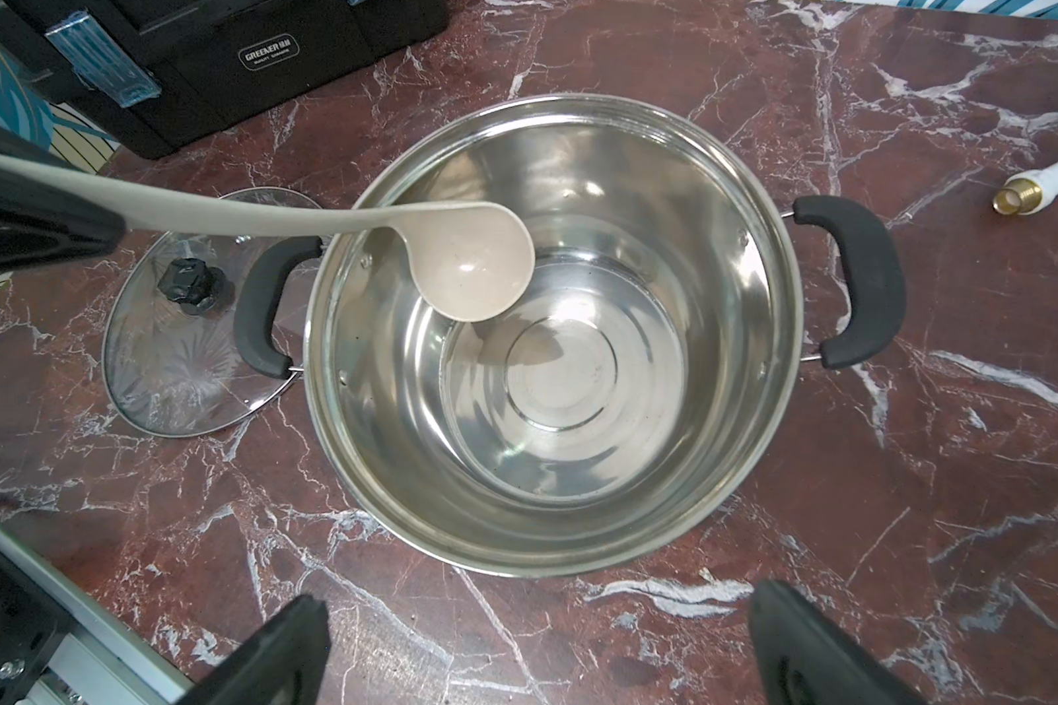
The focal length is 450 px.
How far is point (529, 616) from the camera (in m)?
0.287
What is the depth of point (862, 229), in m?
0.209
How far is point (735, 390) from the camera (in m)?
0.234
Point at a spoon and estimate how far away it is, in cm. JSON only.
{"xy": [469, 247], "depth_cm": 29.7}
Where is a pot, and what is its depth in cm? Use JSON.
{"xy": [540, 439], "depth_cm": 32.6}
